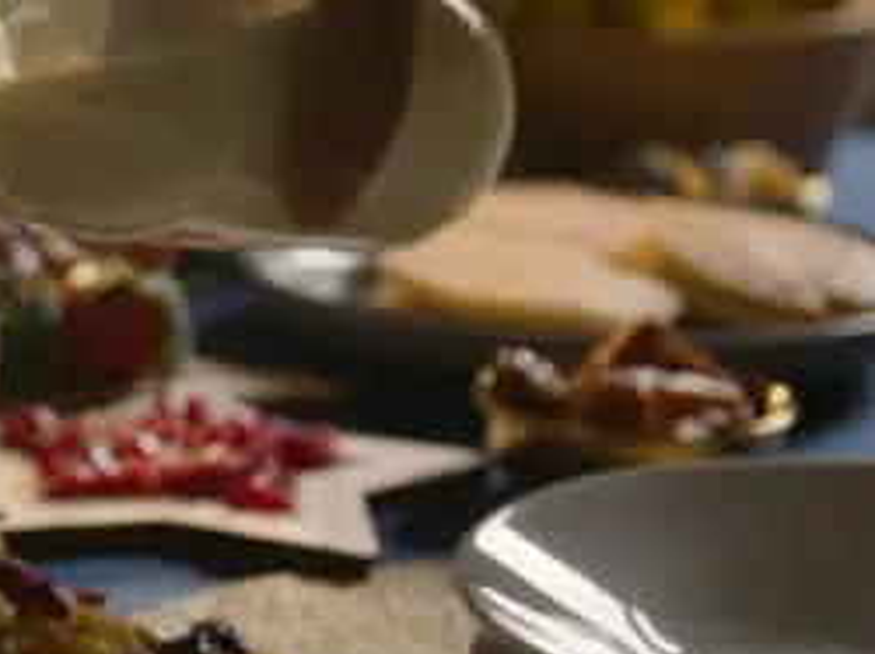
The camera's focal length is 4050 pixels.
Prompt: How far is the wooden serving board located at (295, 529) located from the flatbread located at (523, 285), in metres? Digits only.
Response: 0.220

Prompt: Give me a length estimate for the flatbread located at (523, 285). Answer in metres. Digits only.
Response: 0.093

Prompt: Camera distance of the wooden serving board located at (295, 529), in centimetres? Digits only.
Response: 106.0

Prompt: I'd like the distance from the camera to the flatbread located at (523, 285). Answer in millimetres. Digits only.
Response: 1251

